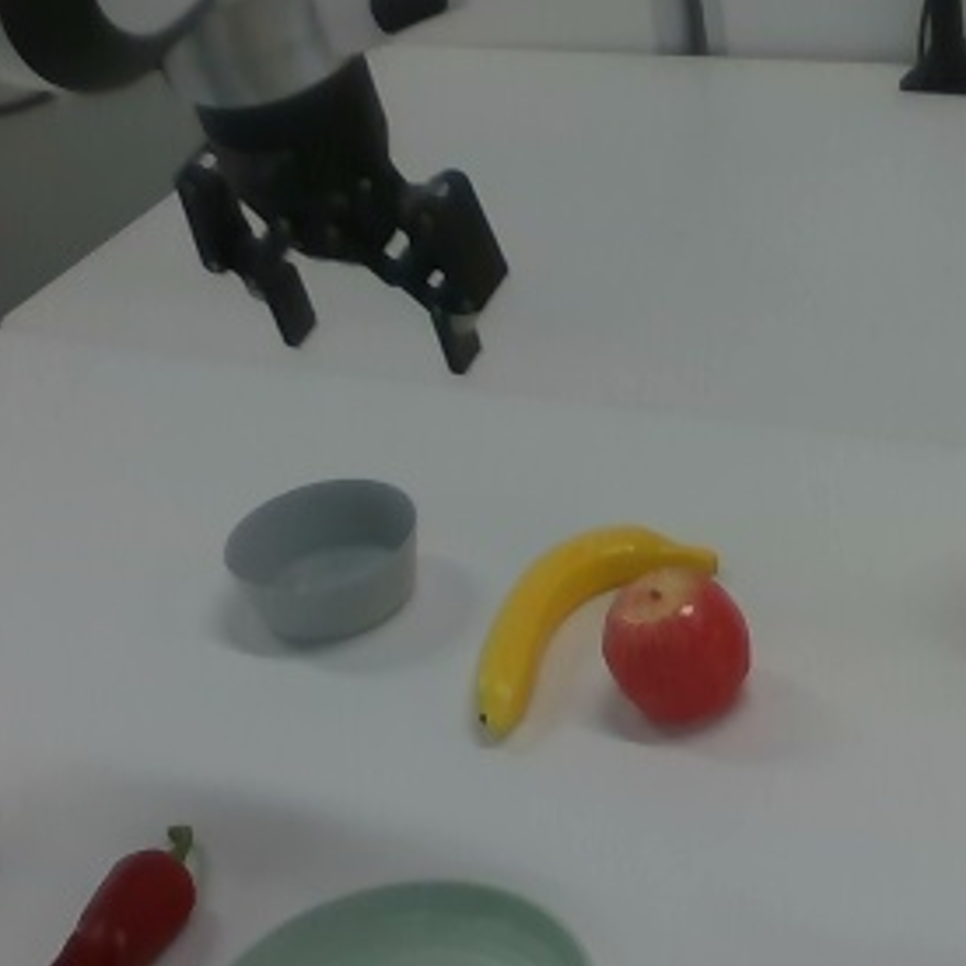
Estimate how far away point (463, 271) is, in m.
0.924
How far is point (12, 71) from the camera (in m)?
0.750
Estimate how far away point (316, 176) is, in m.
0.894
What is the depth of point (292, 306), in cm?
101.1
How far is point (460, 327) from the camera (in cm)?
96.2
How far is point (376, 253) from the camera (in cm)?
93.3
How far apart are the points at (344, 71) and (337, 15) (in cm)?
3.7
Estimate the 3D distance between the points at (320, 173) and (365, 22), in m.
0.069
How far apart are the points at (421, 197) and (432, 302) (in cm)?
5.5
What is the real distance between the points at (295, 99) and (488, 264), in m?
0.117
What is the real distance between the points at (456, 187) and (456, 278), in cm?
4.0
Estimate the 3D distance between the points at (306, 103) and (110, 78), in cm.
12.2
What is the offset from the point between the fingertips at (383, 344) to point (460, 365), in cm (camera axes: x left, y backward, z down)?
-3.9, 3.0, 1.2
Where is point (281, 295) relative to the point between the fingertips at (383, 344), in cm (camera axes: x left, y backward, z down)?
4.7, 0.6, -2.3
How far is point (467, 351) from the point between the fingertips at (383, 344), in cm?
5.5
